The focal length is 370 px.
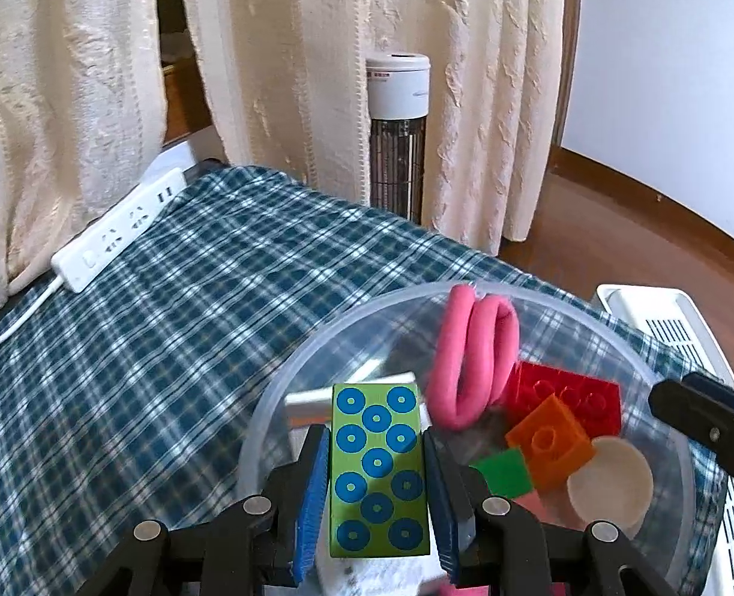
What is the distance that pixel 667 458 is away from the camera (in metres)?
0.148

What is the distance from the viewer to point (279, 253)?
11.91 inches

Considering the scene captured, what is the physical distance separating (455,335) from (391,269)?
10.2cm

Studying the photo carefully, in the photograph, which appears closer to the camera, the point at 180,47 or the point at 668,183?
the point at 180,47

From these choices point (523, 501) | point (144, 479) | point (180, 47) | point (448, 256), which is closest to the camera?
point (523, 501)

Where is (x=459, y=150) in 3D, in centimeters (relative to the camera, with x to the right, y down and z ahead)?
(24.7, -40.7, 93.2)

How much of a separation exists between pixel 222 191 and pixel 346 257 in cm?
20.6

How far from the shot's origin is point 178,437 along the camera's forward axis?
186 millimetres

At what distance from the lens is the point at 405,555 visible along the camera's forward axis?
9.1 cm

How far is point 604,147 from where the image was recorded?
73.17 inches

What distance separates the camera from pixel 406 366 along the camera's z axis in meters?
0.215

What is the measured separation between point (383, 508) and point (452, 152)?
815 mm

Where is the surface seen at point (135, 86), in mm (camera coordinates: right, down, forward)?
(-223, -213, 265)

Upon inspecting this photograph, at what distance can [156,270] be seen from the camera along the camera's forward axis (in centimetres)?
30.4

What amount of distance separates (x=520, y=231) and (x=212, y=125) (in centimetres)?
126.5

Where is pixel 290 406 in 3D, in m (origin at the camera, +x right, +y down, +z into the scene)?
(-0.035, 0.048, 0.159)

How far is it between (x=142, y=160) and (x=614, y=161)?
8.150ft

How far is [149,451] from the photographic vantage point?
178mm

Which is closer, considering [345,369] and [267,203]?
[345,369]

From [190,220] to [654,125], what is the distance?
7.977 ft

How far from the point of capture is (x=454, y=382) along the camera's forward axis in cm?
17.8

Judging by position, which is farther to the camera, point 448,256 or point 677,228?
point 677,228

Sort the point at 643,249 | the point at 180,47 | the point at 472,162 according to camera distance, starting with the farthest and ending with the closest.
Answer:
the point at 643,249 → the point at 472,162 → the point at 180,47
